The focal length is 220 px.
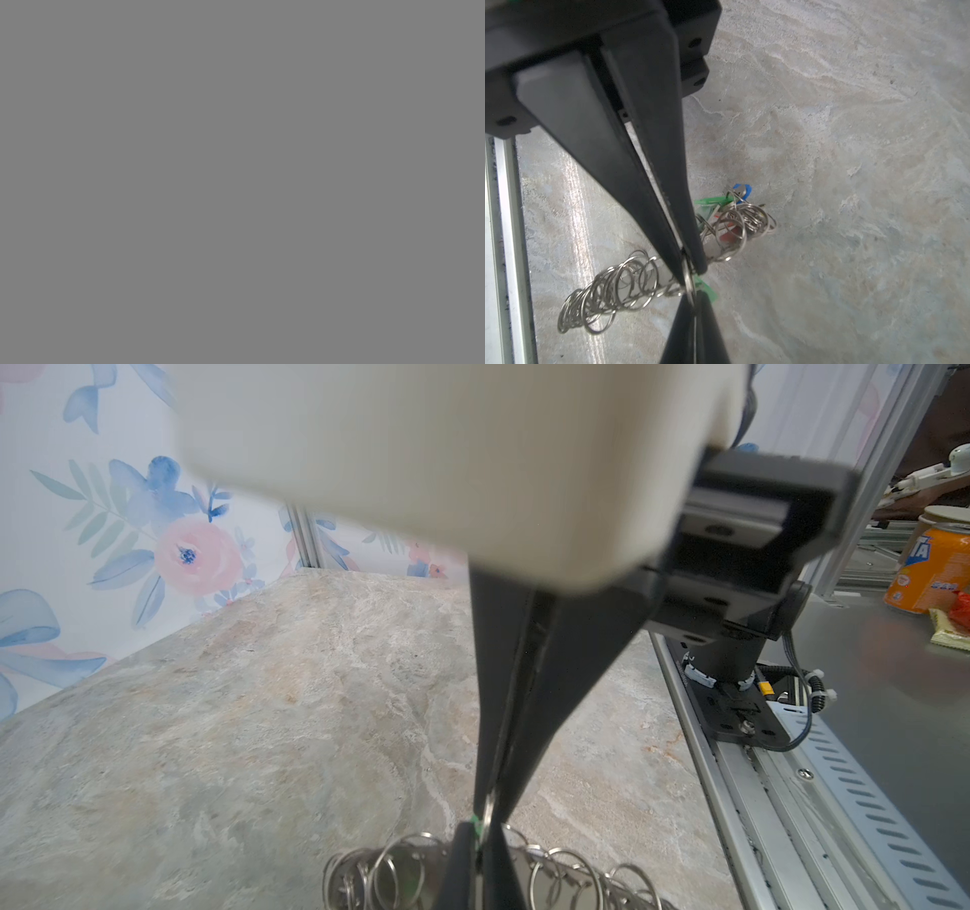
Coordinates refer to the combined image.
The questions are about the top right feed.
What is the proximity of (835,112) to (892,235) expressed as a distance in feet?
0.52

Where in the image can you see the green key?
[705,288]

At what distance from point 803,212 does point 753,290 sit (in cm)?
10.0

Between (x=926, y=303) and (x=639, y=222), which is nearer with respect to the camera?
(x=639, y=222)

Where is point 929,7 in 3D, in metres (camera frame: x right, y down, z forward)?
(0.299, -0.246, 0.380)

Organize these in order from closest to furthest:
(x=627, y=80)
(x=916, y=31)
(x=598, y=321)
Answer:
(x=627, y=80), (x=598, y=321), (x=916, y=31)

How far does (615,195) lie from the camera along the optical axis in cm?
6.3

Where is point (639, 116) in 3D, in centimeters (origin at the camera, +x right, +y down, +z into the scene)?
(-2.6, -1.8, 6.1)

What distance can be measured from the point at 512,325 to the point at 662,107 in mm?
264

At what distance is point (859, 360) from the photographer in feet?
0.88

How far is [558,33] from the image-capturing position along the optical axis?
0.162 ft

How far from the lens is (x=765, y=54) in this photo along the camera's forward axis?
0.966 feet

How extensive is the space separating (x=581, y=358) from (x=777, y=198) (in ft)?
0.82

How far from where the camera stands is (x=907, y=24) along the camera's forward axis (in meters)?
0.36

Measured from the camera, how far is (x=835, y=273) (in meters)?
0.28

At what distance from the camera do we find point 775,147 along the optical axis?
279 mm

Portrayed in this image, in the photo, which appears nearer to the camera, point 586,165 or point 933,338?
point 586,165

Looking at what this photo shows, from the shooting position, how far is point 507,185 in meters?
0.20
